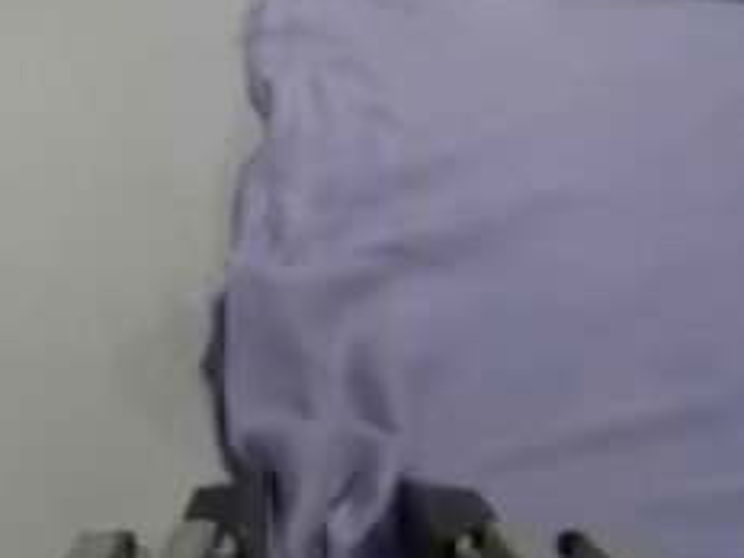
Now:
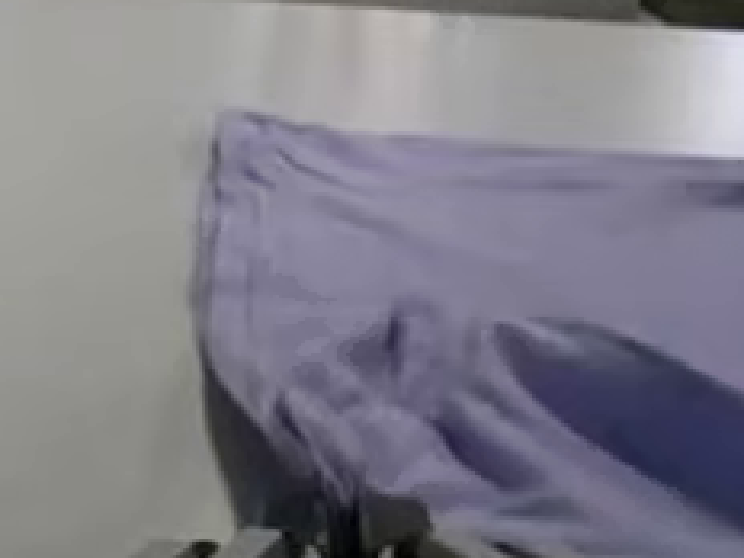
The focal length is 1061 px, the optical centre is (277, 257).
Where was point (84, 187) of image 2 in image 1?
[163, 132]
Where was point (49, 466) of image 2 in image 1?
[137, 451]
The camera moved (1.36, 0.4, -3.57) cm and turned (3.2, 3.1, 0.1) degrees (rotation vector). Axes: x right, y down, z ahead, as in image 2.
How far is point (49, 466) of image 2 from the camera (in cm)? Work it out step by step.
In image 1: (137, 451)
Lens distortion: small
Corrected for the turn = (137, 451) rotated by (-3.2, -3.1, -0.1) degrees = (76, 515)
Shift in y = 515 - 466 = 49 px
Pixels from centre = 515 - 257 = 258 px
Depth = (focal length × move down - pixels from centre × move ahead) / shift = (1061 × 0.4 - 258 × (-3.57)) / 49 = (424.4 - (-921.06)) / 49 = 1345.46 / 49 = 27.5 cm
